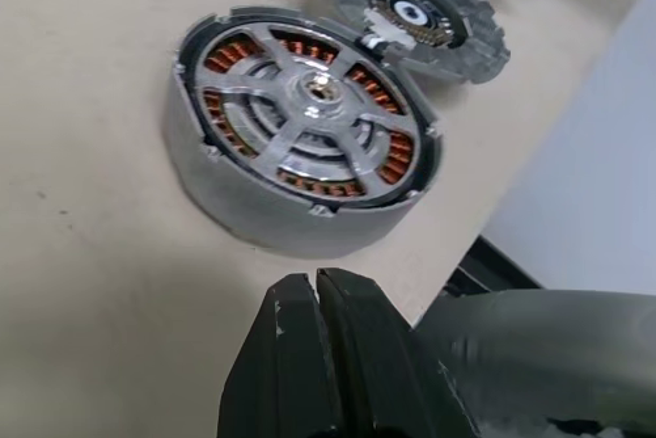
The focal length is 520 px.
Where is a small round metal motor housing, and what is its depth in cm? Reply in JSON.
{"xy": [305, 142], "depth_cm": 16.0}
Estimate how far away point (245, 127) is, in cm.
15.3
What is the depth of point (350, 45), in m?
0.19
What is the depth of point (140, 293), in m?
0.14
